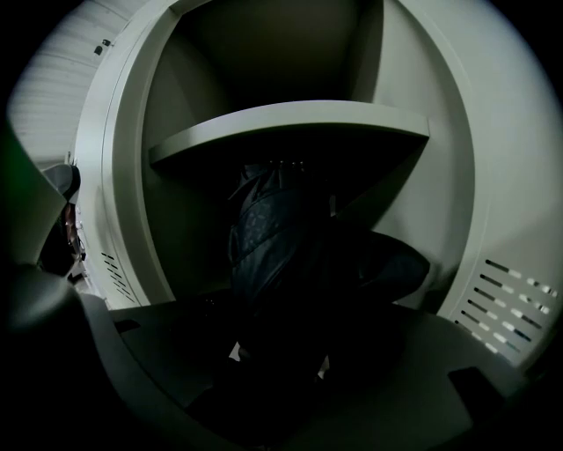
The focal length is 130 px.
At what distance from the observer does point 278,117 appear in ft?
0.28

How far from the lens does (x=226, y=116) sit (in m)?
0.09

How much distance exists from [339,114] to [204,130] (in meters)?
0.11

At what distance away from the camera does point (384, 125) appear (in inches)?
3.07

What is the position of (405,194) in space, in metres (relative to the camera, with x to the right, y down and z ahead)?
(0.144, -0.035, 0.121)

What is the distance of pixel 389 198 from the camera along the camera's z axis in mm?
155

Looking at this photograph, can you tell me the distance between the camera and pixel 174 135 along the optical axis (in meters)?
0.09

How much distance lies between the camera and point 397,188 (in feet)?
0.45

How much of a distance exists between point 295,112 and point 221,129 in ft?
0.20

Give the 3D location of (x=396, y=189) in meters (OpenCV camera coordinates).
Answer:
(0.146, -0.044, 0.138)

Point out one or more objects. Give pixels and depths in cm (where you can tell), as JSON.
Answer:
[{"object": "grey shelf", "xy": [290, 122], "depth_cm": 8.7}, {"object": "folded dark umbrella", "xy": [268, 238]}, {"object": "open locker", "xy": [413, 220]}]

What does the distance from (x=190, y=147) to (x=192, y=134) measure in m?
0.01

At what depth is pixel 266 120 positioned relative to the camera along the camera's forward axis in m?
0.09

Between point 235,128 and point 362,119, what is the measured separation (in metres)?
0.10

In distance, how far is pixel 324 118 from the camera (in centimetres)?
8.3
